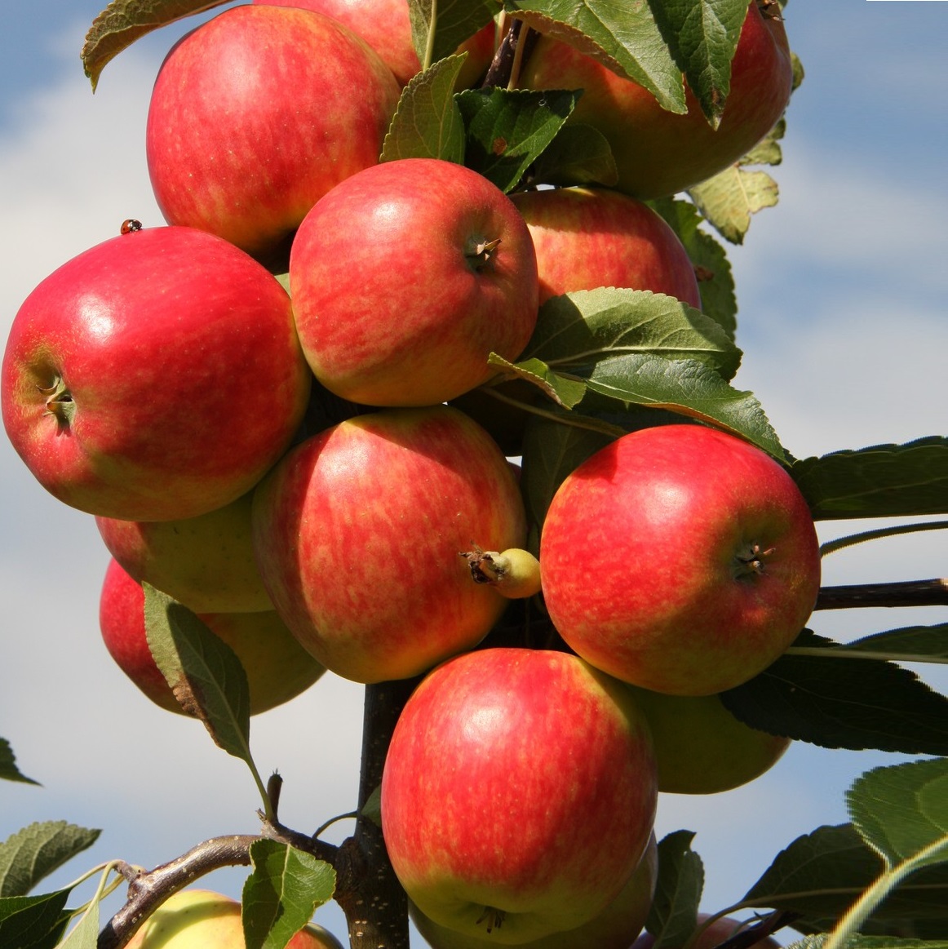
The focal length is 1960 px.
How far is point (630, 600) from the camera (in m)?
0.472
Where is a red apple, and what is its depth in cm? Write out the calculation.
Location: (386, 540)
Opposite edges: (318, 658), (458, 413)
Size in the image = √((458 − 318)² + (658 − 413)²) = 282 px
True size ≈ 7.2 cm
Distance = focal length × true size / size in the image = 1960 × 7.2 / 282 = 50.0 cm
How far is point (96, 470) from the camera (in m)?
0.497
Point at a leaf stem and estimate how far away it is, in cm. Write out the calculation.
Location: (557, 417)
Opposite edges: (481, 390), (623, 434)
Size in the image = √((623 − 481)² + (434 − 390)²) = 149 px
True size ≈ 3.9 cm
Distance = focal length × true size / size in the image = 1960 × 3.9 / 149 = 51.3 cm
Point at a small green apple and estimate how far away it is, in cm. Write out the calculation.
Location: (195, 558)
Opposite edges: (99, 534), (261, 577)
Size in the image = √((261 − 99)² + (577 − 534)²) = 168 px
True size ≈ 4.7 cm
Distance = focal length × true size / size in the image = 1960 × 4.7 / 168 = 54.8 cm
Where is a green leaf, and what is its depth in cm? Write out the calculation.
Location: (626, 331)
Opposite edges: (537, 325), (733, 343)
Size in the image = √((733 − 537)² + (343 − 325)²) = 197 px
True size ≈ 5.2 cm
Distance = focal length × true size / size in the image = 1960 × 5.2 / 197 = 51.7 cm
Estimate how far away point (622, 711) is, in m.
0.496
